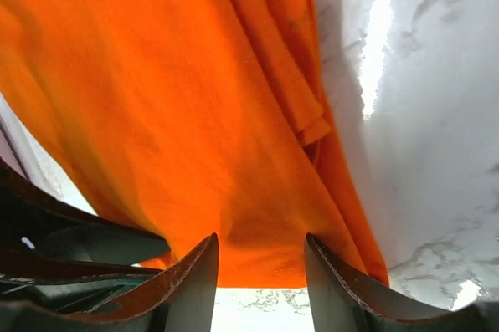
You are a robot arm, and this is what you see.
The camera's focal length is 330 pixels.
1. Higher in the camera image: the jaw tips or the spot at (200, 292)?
The jaw tips.
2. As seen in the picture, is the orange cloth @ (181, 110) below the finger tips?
No.
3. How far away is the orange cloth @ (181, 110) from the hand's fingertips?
2.8 inches.
